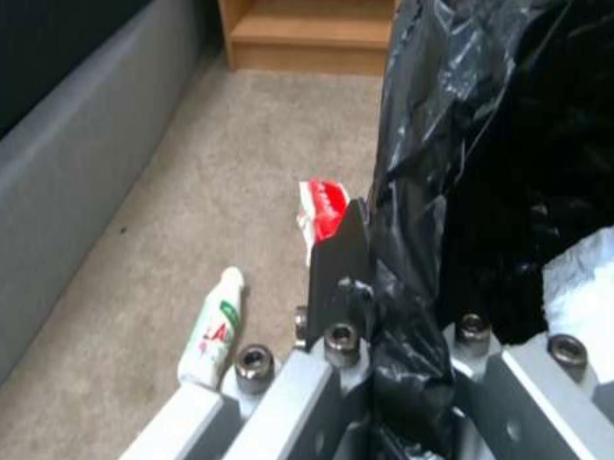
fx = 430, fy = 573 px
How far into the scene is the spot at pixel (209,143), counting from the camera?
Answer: 82 centimeters
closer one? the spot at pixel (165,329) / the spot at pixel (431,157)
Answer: The spot at pixel (431,157)
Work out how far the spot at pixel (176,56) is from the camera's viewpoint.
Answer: 87 centimeters
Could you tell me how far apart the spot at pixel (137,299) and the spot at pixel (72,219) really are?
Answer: 13 centimeters
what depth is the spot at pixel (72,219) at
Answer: 62 centimeters
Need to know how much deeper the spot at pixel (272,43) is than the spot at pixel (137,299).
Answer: 34 centimeters
